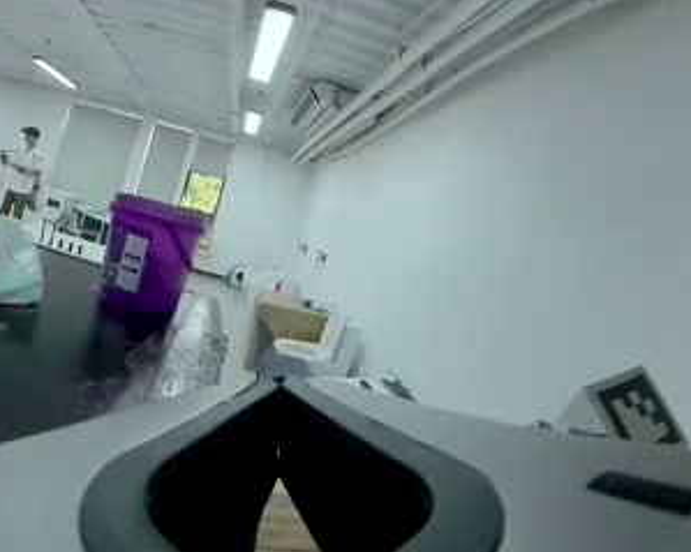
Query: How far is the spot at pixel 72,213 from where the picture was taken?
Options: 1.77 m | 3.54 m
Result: 3.54 m
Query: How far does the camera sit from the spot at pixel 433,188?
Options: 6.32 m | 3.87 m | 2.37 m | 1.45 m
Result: 2.37 m
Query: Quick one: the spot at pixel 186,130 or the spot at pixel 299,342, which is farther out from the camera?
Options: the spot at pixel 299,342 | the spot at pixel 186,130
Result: the spot at pixel 186,130
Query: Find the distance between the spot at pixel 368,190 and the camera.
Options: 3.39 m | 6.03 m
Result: 3.39 m
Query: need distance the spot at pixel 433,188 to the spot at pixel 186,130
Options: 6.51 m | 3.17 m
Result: 3.17 m
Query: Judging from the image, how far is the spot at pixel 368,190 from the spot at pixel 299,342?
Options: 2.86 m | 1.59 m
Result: 1.59 m
